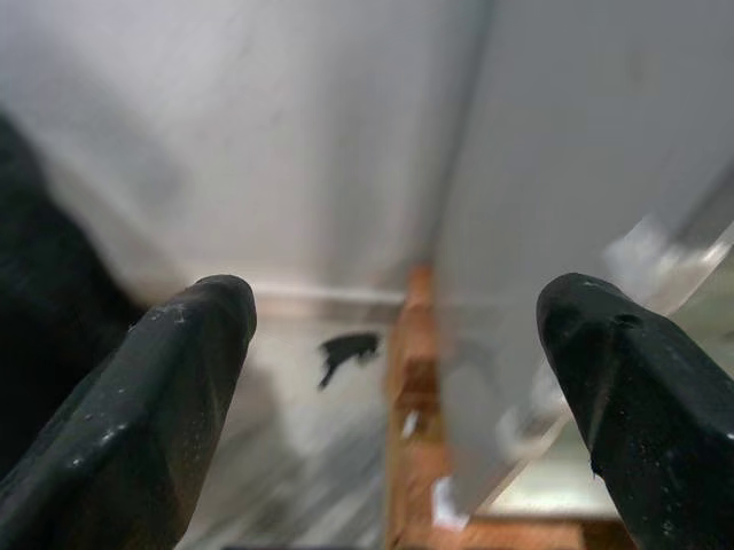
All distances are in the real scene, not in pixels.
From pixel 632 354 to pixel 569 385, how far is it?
2.3cm

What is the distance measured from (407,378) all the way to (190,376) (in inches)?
28.47

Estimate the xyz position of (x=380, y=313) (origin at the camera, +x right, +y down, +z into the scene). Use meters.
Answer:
(0.021, 0.079, 0.947)

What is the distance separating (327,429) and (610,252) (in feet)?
2.271

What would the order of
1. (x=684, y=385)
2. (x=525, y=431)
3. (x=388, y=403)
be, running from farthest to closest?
1. (x=388, y=403)
2. (x=525, y=431)
3. (x=684, y=385)

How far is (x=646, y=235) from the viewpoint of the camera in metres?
0.212

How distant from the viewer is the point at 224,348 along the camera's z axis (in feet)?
0.273

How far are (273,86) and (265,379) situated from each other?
1.716 ft

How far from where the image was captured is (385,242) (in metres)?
0.832

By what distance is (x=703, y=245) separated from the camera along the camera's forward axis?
0.644 feet

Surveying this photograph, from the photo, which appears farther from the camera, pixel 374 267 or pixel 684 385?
pixel 374 267

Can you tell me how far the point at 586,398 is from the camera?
0.083 metres

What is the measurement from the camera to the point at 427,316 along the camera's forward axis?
764 millimetres

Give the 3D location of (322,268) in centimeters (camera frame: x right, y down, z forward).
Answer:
(-8.8, -1.1, 87.9)

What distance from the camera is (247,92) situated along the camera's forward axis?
63.2 cm

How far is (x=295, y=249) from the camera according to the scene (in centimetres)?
84.8

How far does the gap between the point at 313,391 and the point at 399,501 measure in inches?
11.66

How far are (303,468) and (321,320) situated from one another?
0.291 metres

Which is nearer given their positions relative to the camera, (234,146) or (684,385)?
(684,385)

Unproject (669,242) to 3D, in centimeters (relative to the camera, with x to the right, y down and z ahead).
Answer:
(12.8, -1.4, 19.8)

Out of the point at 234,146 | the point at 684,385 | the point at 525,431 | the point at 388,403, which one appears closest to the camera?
the point at 684,385

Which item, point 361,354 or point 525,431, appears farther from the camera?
point 361,354

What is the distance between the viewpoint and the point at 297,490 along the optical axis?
0.780 meters
